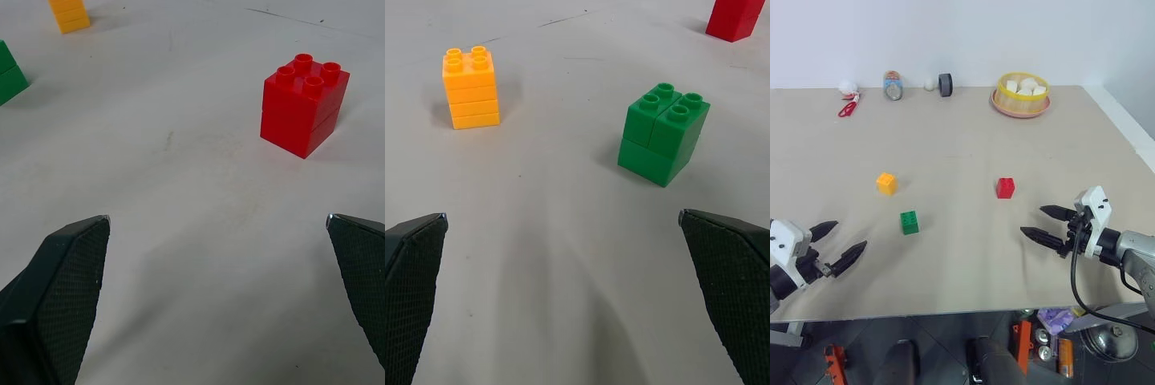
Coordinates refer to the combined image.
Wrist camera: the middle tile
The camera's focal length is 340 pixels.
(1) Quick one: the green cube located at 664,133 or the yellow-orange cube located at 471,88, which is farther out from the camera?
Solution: yellow-orange cube
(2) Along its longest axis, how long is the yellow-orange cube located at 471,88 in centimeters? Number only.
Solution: 5.0
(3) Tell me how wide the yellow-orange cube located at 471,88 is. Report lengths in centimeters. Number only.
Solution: 3.3
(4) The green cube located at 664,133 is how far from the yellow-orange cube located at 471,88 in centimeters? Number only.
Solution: 12.1
